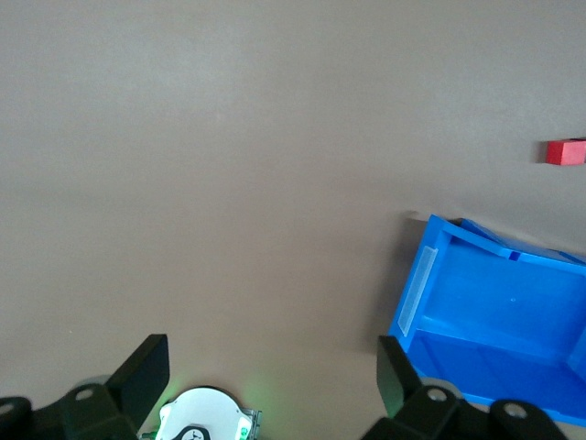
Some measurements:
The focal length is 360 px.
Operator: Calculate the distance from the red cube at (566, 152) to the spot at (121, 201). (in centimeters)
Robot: 70.3
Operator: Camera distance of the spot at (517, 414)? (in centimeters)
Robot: 9.3
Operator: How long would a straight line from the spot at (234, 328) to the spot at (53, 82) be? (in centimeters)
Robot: 50.4
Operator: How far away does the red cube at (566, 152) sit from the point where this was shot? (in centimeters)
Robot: 51.9
